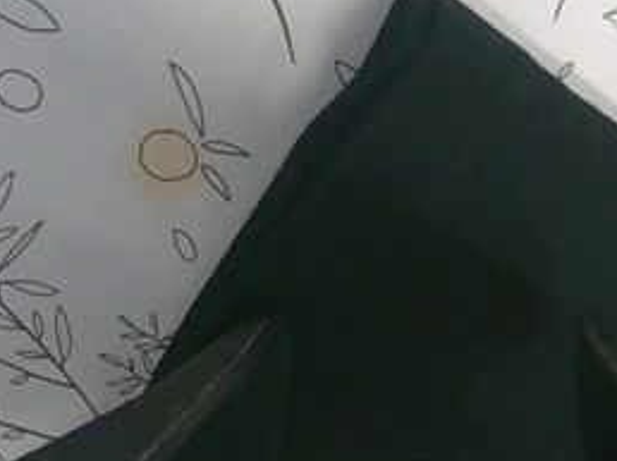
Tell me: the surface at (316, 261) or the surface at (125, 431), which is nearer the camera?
the surface at (125, 431)
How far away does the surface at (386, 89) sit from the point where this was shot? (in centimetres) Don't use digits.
fourteen centimetres
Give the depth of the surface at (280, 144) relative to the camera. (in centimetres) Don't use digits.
fifteen centimetres
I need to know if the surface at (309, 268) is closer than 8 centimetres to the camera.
nope
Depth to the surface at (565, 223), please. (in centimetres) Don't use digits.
sixteen centimetres
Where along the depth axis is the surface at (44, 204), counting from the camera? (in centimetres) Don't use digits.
fourteen centimetres
